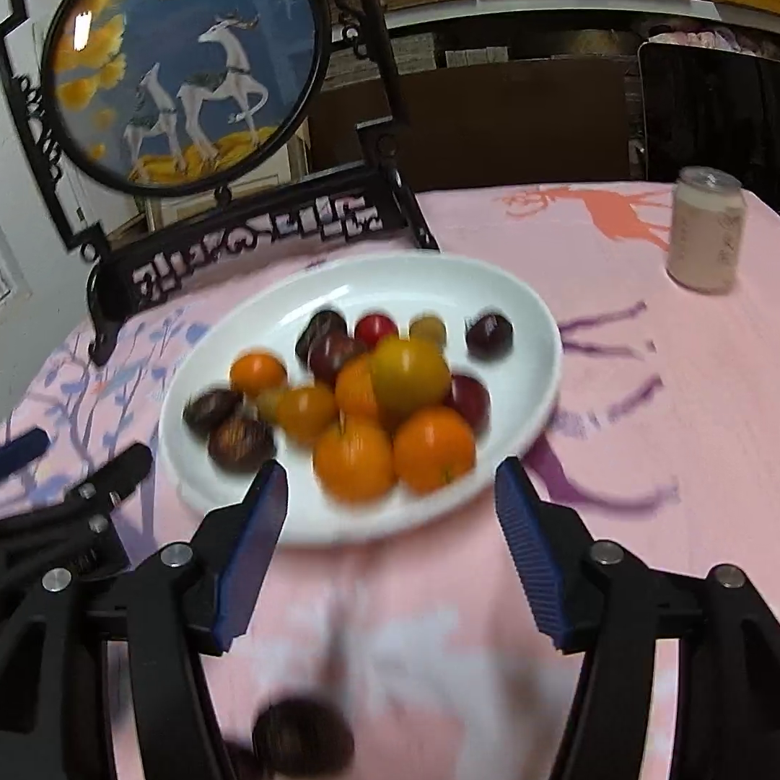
> If the white oval plate seen at x=414, y=282 stays put, which way does the round deer painting go to reach it, right or left?
Right.
> Does the round deer painting need to move down or up in the image so that it reaches the orange seen at x=434, y=445?
Down.
> Robot gripper fingers open to 5.8 centimetres: is the dark fruit seen at x=491, y=335 narrow enough to fit between them? Return a boolean.
True
> which way does the orange seen at x=434, y=445 need to move to get to the round deer painting? left or right?
Left.
